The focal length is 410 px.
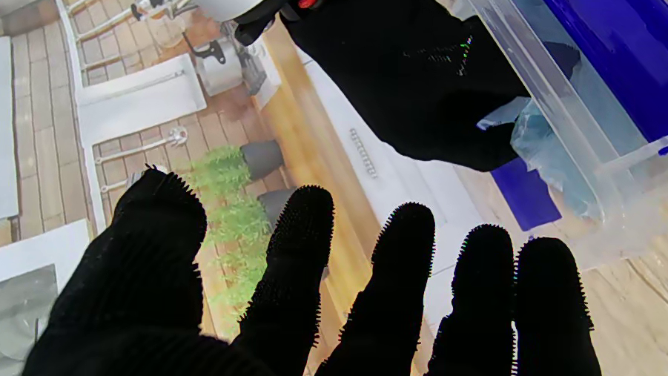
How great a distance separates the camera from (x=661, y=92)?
0.436ft

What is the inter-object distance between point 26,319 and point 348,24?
0.509 m

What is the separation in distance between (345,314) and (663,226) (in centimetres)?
33.0

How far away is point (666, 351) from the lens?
24.4cm

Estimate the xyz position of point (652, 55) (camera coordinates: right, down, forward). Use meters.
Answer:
(0.109, -0.045, 0.136)

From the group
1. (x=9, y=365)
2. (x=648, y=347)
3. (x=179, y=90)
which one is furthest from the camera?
(x=179, y=90)

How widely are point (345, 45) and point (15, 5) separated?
30.26 inches

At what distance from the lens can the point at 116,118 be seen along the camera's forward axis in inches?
23.13

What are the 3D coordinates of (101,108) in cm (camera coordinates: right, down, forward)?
(-33.9, -11.6, 59.6)

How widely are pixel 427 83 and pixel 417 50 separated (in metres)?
0.015

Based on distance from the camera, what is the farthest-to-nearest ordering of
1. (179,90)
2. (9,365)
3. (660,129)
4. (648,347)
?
(179,90) > (9,365) > (648,347) > (660,129)

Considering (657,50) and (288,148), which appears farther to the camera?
(288,148)

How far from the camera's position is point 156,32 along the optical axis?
2.125 ft

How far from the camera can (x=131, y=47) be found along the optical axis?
64.4 centimetres

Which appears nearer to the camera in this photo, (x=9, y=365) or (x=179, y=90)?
(x=9, y=365)

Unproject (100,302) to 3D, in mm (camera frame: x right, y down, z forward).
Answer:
(-36, 18, 63)

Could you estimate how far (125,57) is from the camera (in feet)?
2.090

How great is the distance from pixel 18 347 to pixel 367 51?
51.2cm

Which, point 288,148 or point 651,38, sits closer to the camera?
point 651,38

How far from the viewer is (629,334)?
0.907 ft

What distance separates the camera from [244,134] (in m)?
0.575

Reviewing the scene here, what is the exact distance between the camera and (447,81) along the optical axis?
17.8cm
